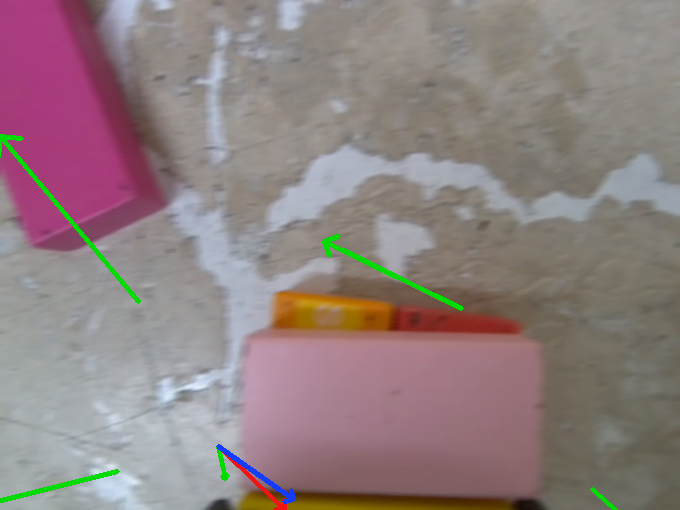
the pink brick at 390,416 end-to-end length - 2.3 inches
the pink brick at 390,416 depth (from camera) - 3.4 inches
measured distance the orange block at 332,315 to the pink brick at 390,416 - 1.1 inches
